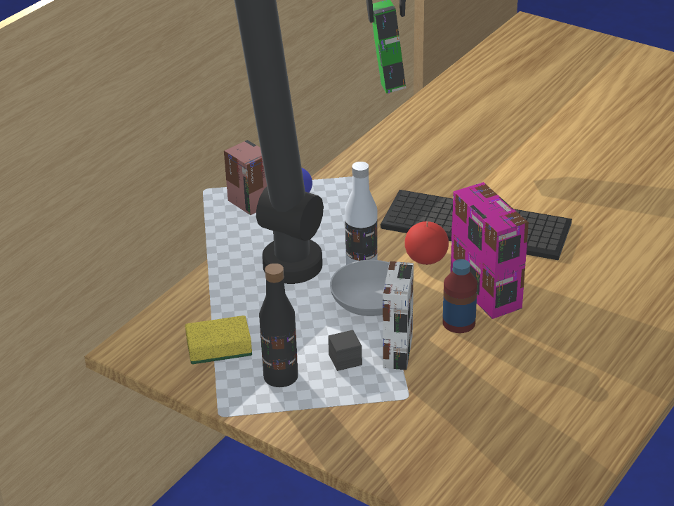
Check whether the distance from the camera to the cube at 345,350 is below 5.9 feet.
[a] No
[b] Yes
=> a
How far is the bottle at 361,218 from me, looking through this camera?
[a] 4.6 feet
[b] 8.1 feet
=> b
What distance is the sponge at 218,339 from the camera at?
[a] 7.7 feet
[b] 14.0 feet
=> a
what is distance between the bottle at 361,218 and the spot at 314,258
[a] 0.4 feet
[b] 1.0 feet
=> a
